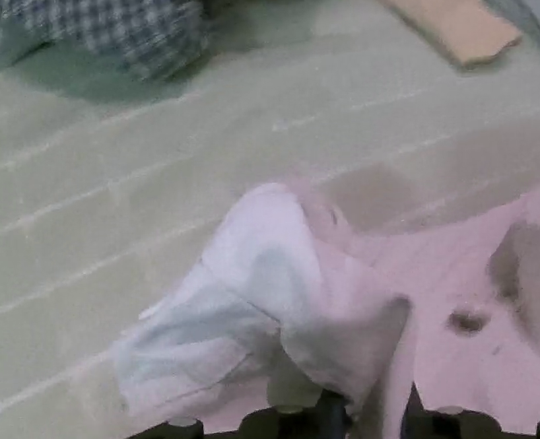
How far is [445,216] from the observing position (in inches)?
9.84

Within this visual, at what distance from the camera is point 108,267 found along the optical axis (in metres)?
0.209

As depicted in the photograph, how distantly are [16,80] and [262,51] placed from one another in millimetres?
153

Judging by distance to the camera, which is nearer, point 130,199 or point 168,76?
point 130,199

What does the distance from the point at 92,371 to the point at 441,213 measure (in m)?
0.189

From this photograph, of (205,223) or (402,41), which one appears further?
(402,41)

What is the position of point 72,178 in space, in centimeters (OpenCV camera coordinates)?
(-9.8, -2.2, 22.9)

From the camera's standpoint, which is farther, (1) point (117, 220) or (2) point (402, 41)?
(2) point (402, 41)

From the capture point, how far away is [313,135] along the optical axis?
265 millimetres

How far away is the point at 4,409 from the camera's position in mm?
170

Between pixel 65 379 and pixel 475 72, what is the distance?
1.058 ft

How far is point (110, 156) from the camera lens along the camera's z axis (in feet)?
0.784

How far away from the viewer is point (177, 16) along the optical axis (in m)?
0.232

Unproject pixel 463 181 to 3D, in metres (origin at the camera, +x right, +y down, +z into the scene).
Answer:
(0.110, -0.023, 0.266)

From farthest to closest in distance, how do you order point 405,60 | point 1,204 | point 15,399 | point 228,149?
1. point 405,60
2. point 228,149
3. point 1,204
4. point 15,399

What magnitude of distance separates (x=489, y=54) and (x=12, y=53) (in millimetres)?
319

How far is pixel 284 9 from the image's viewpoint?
1.056ft

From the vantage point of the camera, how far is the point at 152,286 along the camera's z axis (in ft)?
0.681

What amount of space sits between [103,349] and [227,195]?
9.3cm

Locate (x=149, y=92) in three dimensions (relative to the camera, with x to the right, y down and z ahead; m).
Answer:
(-0.069, -0.071, 0.264)

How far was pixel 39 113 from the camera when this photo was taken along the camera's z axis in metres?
0.247

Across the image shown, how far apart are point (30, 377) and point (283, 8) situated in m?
0.275

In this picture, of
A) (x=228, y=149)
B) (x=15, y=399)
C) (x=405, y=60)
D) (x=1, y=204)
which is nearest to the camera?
(x=15, y=399)
